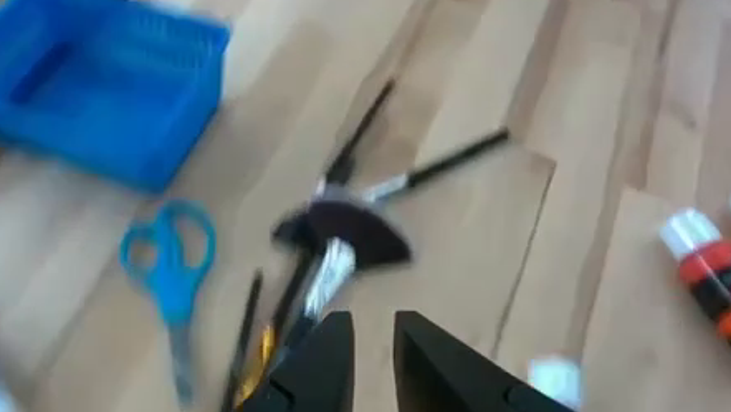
Q1. Would someone who claims the blue-handled scissors lies right of the image centre be mistaken?
A1. Yes.

Q2. Sorting detections by x ascending, would the blue-handled scissors come before or after an object sitting exactly at the image centre?
A2. Before.

